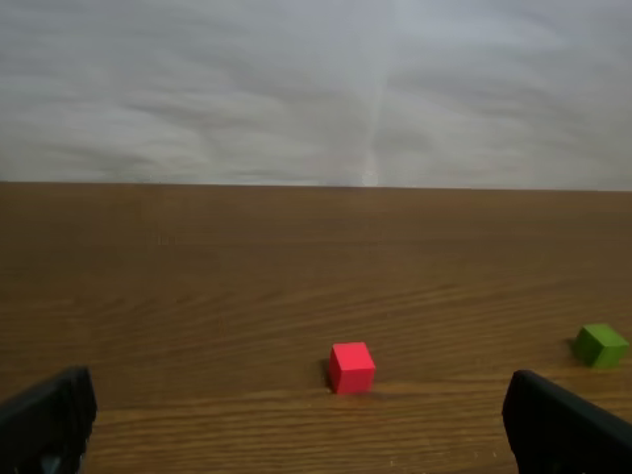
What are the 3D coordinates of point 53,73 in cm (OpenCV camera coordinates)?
(-32.6, -20.3, 51.0)

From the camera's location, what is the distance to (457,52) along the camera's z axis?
23.94 inches

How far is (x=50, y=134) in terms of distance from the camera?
1.785 feet

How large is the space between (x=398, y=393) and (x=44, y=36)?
552 mm

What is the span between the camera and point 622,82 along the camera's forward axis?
0.69 metres

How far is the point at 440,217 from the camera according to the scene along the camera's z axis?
616 millimetres

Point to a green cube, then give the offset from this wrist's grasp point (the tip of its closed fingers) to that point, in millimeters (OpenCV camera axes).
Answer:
(599, 345), offset (246, 57, 276)

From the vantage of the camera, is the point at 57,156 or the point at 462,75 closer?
the point at 57,156

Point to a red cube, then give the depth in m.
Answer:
(350, 366), 0.311 m

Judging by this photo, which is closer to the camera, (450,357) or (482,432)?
(482,432)

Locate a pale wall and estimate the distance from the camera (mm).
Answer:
[303,79], 581 mm

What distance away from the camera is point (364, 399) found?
1.046 ft

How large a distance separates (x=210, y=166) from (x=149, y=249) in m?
0.20

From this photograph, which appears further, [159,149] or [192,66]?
[159,149]

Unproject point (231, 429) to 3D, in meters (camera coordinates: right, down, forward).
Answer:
(-0.057, 0.129, 0.282)

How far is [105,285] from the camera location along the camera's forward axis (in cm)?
39.5

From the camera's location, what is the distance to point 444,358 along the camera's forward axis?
1.202ft

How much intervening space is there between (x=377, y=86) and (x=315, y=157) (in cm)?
13.3

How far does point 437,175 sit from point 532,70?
0.661 feet

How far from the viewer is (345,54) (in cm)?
57.7
